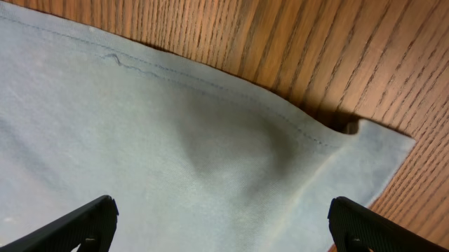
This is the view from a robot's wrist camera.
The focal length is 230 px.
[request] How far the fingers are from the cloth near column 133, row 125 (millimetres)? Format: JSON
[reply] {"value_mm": 93}
